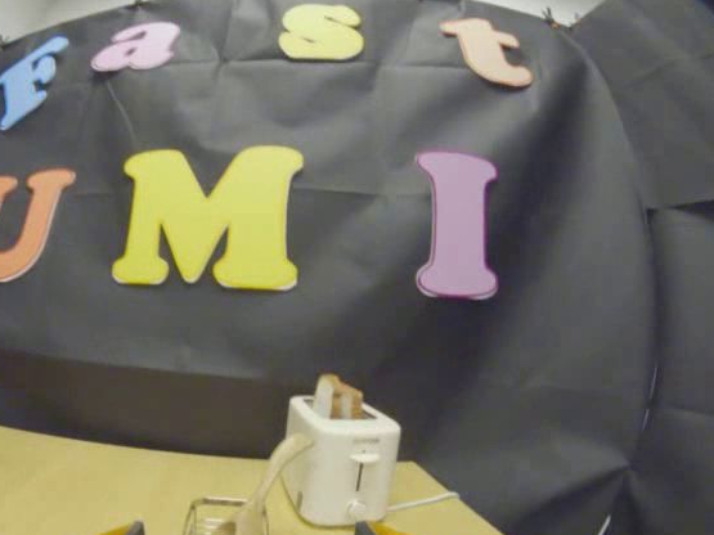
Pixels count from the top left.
Based on this photo, what's the distance between pixel (129, 124) and pixel (203, 250)? Give it in millimetres. Just the number.
403
depth from camera for pixel (203, 250)
Give it in millimetres. Just the number.
738
Pixel (386, 232) closer than 2000 mm to the lens?
yes
depth check: pixel (129, 124) beyond pixel (63, 372)?
yes
